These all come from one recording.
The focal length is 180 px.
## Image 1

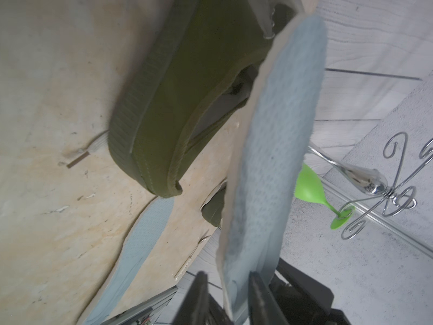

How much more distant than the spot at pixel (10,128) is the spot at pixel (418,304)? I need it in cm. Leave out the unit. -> 57.4
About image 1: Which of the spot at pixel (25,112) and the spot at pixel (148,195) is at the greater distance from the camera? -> spot at pixel (148,195)
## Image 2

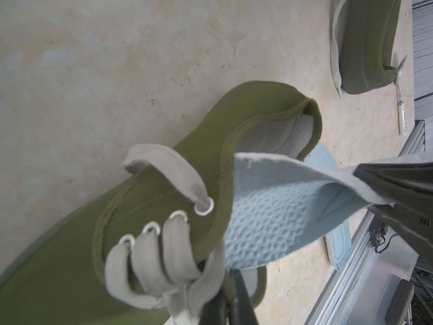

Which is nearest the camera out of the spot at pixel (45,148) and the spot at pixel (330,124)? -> spot at pixel (45,148)
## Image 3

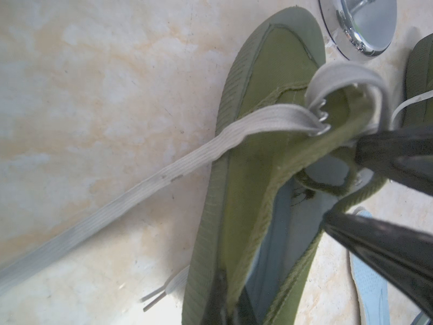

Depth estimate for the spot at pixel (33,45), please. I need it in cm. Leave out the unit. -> 11.2
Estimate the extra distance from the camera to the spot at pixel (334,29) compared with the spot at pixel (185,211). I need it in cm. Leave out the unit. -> 8.1
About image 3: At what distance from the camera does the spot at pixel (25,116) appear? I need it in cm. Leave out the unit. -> 10.9
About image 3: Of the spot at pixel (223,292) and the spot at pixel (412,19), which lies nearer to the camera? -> spot at pixel (223,292)
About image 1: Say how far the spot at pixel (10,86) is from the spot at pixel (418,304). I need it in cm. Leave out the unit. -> 121.9
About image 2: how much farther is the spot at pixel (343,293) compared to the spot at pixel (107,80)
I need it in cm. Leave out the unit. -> 23.0
